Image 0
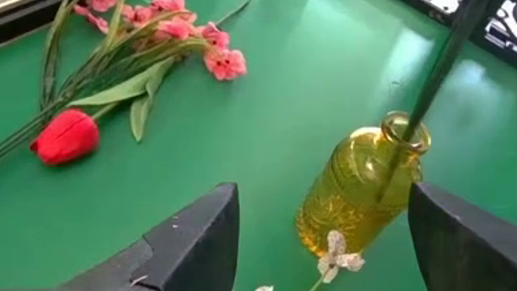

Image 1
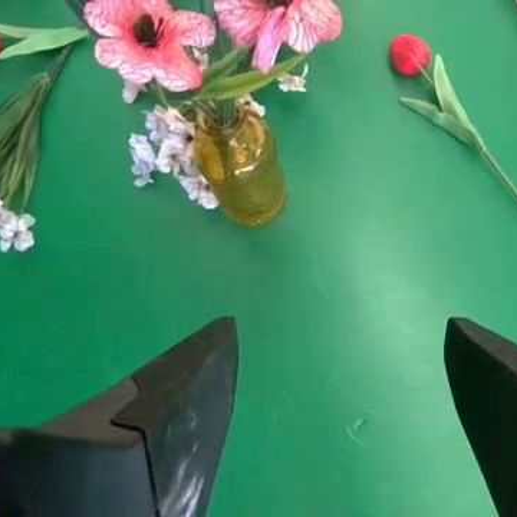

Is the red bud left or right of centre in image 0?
left
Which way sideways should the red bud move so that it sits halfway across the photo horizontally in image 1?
left
